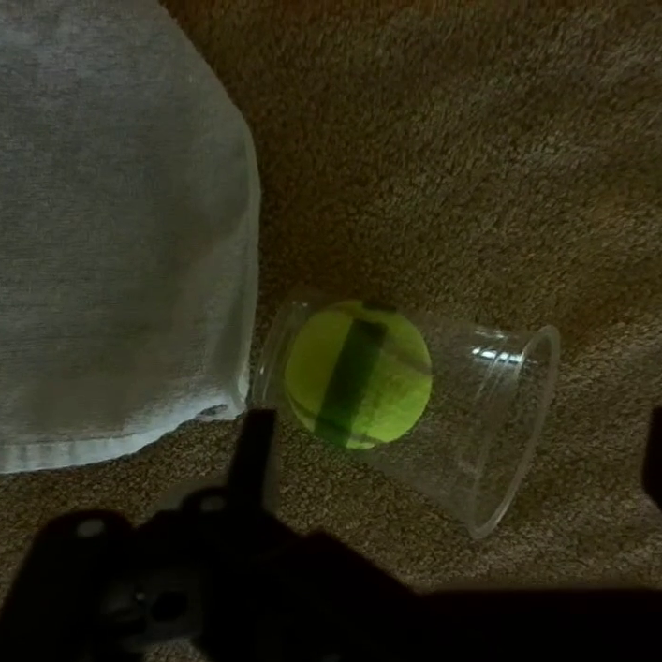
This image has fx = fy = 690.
Quick check: how far is the brown cloth at pixel 629,171 from the yellow-green tennis ball at pixel 359,361?
Close to 6.4 inches.
how wide the yellow-green tennis ball is?
I'd put it at 2.5 inches.
Find the depth of the brown cloth.
I'd say 12.6 inches.
